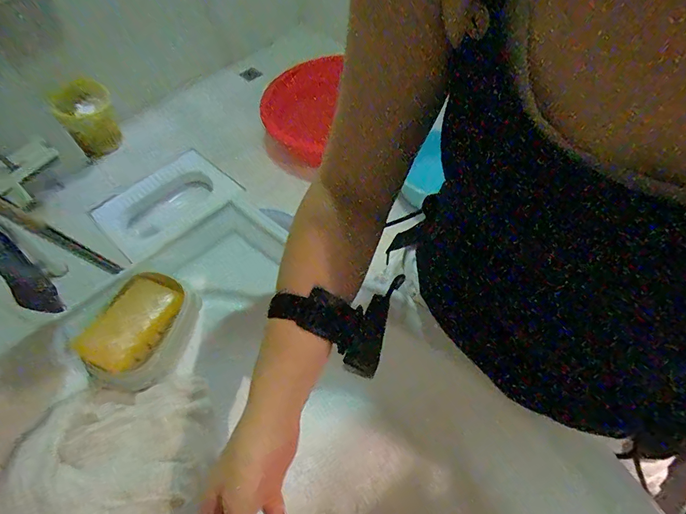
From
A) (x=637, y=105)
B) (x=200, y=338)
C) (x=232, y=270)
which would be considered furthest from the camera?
(x=232, y=270)

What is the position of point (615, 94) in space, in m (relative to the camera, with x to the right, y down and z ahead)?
(0.229, -0.137, 0.336)

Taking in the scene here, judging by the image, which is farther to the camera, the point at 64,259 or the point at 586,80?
the point at 64,259

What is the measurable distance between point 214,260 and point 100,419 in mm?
204

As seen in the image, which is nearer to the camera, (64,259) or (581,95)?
(581,95)

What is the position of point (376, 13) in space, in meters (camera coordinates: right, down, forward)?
(0.022, -0.159, 0.260)

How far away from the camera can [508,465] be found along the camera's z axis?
0.448 meters

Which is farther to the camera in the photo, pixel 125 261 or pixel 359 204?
pixel 125 261

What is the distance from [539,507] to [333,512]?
0.220 m

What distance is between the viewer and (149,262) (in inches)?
19.62

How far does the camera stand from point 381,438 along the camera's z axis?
46.5 cm

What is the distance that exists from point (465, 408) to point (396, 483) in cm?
11.6

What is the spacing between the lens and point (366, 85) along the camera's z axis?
0.287 meters

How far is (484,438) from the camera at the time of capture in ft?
1.517

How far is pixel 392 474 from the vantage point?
1.495ft

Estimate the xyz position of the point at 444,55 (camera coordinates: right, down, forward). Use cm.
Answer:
(7.9, -15.8, 31.4)

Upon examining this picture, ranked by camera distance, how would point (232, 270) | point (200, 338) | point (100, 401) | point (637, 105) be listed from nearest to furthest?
point (637, 105) → point (100, 401) → point (200, 338) → point (232, 270)

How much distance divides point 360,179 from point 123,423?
32.1 centimetres

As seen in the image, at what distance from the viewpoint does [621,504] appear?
1.310ft

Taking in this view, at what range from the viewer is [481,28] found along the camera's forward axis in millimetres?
316

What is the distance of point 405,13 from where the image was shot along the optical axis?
278 millimetres

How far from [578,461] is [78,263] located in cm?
58.5

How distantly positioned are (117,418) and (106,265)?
0.574ft
